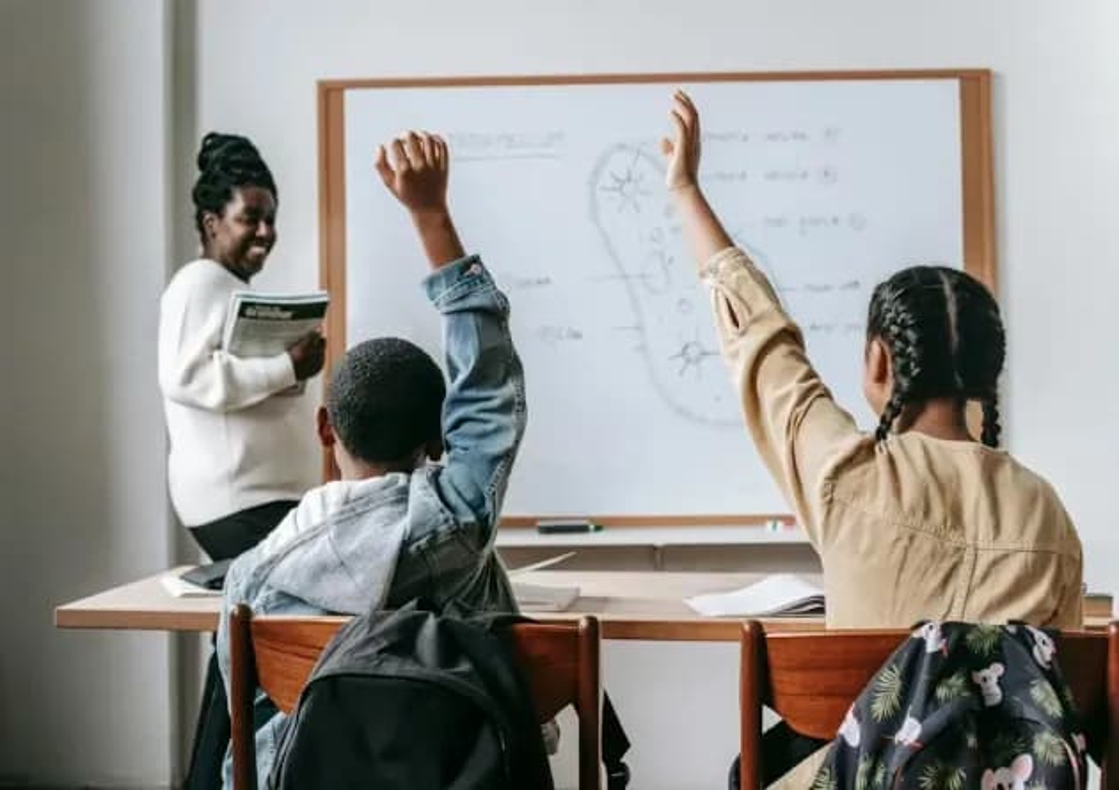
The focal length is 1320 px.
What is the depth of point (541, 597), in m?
2.035
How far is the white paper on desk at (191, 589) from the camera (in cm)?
207.0
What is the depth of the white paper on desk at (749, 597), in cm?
196.3
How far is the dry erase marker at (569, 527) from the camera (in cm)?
319.1
